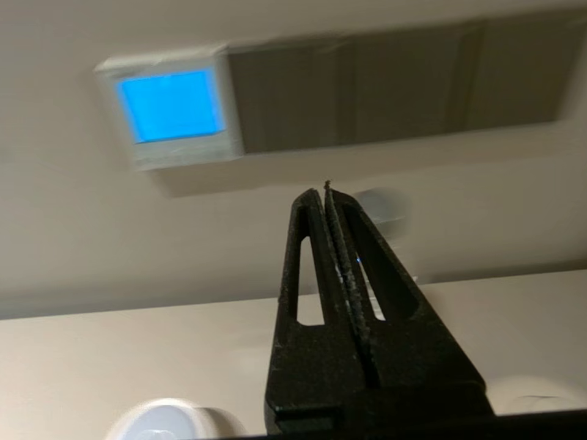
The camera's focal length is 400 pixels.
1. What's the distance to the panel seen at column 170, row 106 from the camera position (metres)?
0.31
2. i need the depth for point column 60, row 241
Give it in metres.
0.41
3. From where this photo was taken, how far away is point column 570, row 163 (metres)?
0.37
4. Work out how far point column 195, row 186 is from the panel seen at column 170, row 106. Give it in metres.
0.08
